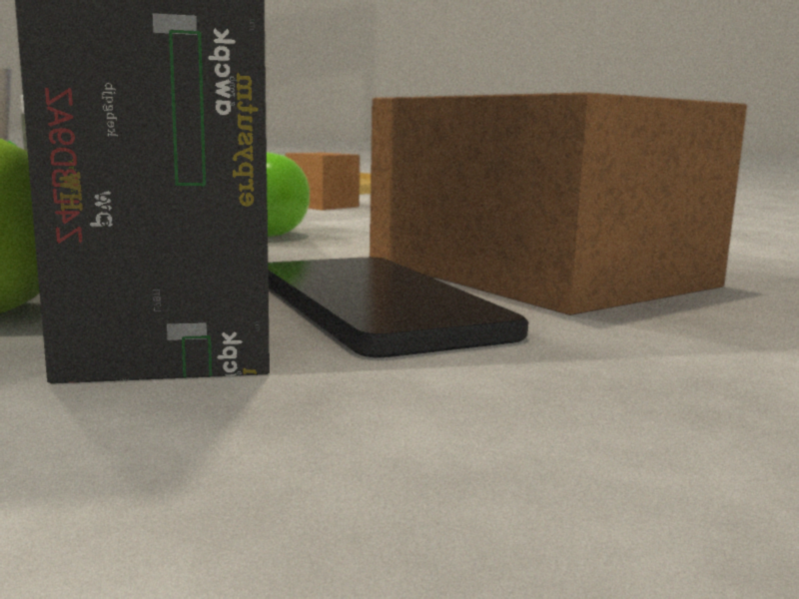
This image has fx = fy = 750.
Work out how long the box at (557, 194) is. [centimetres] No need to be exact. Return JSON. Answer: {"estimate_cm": 18}
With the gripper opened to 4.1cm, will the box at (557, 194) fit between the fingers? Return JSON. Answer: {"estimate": false}
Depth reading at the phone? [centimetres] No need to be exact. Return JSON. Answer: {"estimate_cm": 28}
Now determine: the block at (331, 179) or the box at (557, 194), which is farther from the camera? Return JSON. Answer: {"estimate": "block"}
